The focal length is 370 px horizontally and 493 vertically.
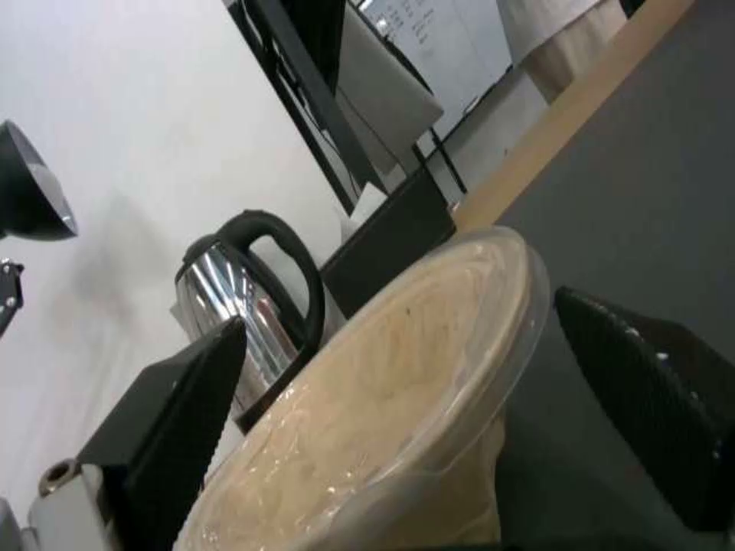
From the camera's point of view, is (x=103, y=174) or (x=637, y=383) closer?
(x=637, y=383)

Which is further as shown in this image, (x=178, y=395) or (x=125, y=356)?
(x=125, y=356)

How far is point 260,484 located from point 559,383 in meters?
0.162

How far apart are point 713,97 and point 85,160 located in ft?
2.686

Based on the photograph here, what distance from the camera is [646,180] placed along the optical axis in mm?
258

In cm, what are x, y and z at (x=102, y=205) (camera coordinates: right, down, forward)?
(-45.5, -9.5, 63.5)

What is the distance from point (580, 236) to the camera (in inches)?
10.67

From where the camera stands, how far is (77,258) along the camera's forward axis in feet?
2.077

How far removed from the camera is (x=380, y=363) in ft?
0.725

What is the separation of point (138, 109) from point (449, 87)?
7.505ft

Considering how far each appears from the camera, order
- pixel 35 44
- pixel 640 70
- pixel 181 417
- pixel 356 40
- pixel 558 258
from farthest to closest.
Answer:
pixel 356 40
pixel 35 44
pixel 640 70
pixel 558 258
pixel 181 417

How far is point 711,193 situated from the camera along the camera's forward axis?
0.198 m

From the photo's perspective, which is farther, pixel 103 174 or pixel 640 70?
pixel 103 174

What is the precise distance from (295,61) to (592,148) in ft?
2.001

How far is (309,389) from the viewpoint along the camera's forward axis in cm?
24.1

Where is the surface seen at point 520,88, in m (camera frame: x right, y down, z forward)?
(1.138, -1.070, 2.770)

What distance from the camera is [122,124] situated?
63.4 cm

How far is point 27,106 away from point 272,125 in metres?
0.397

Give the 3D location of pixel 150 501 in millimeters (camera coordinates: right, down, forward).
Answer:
(-45, 34, 76)

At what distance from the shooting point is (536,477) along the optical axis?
0.152 meters

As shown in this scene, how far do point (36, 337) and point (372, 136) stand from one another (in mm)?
1525

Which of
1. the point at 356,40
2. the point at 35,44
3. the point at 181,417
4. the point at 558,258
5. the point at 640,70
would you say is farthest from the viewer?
the point at 356,40

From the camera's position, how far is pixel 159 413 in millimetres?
82
